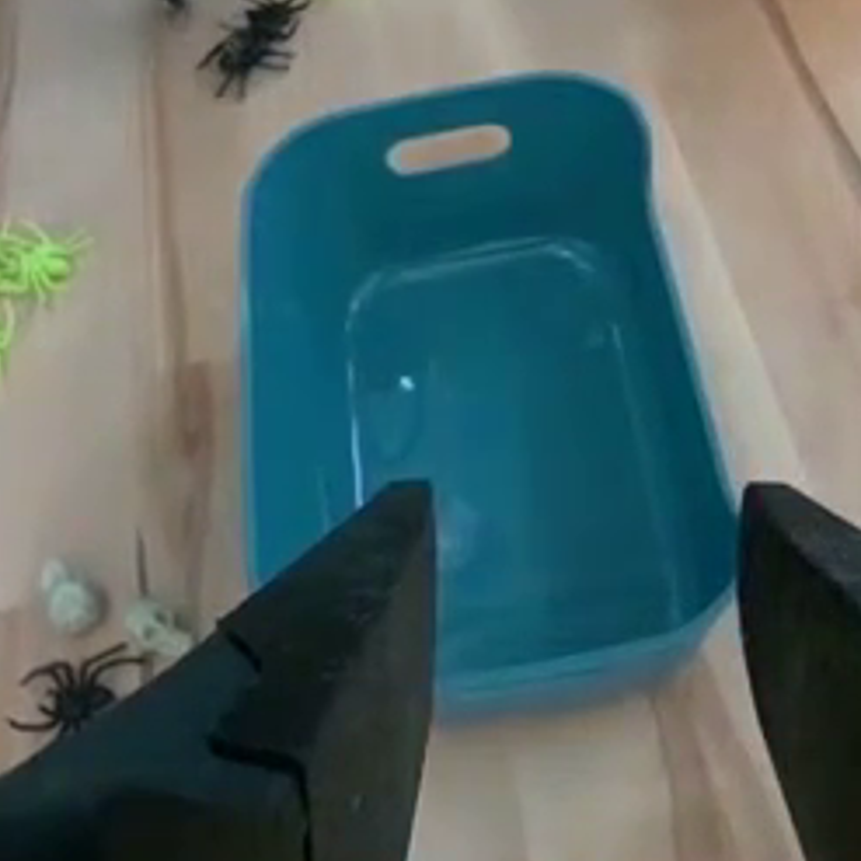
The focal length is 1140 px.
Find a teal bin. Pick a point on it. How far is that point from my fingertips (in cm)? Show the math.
Where the fingertips would meet: at (615, 547), depth: about 10.9 cm
Teal bin: at (468, 364), depth: about 31.5 cm
Ahead = object depth - fingertip depth = 31.5 - 10.9 = 20.6 cm
Right of the fingertips: about -2.1 cm
Down from the fingertips: about -1.6 cm
Straight-line distance = sqrt(ahead^2 + right^2 + down^2) = sqrt(20.6^2 + (-2.1)^2 + (-1.6)^2) = 20.8 cm
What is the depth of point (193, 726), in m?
0.062
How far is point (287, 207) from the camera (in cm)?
29.6
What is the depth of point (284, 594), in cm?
8.1
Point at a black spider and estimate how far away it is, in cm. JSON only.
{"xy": [81, 677], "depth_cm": 28.3}
